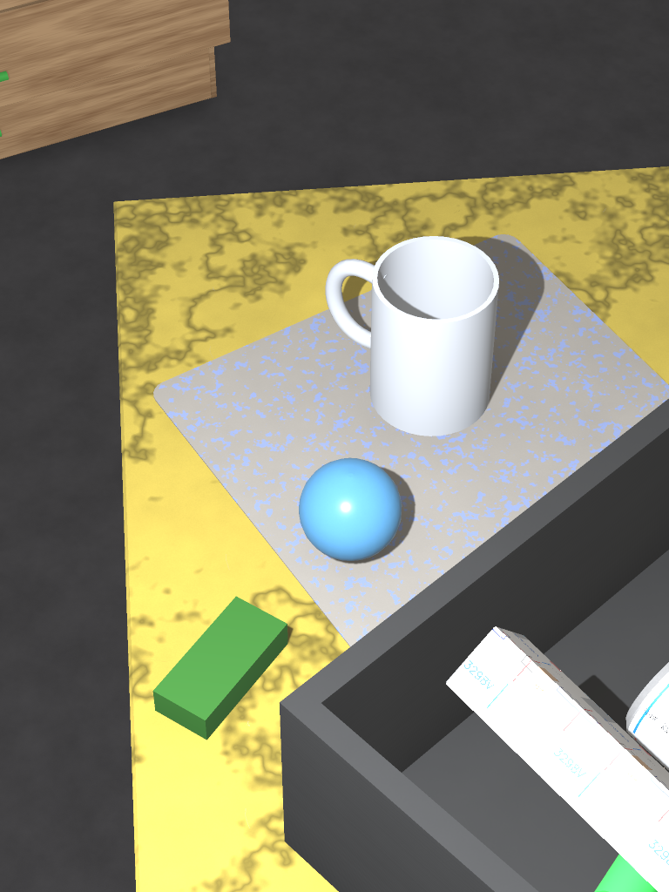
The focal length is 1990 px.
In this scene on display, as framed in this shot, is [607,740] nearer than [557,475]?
Yes

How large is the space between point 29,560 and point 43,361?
1.008 feet

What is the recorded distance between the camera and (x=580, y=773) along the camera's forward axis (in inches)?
33.91

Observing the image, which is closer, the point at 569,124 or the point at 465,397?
the point at 465,397

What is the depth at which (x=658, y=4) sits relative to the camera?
287.8 cm

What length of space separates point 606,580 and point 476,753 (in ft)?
0.402

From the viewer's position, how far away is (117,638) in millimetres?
2114

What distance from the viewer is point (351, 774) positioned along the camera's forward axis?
87.9 cm

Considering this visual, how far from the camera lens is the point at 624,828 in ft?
2.789

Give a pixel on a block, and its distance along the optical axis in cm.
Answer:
[220, 667], 103.5 cm

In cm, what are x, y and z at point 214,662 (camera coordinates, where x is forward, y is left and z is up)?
(103.7, 6.3, -11.3)

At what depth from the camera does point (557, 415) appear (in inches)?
46.40

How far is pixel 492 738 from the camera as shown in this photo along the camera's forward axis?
1.023 meters

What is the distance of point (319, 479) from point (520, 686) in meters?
0.236

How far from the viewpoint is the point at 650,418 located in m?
1.014

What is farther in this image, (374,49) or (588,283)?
(374,49)

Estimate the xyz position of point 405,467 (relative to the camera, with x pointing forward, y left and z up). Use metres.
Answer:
(1.151, -0.041, -0.012)

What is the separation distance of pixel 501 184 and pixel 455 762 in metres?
0.459
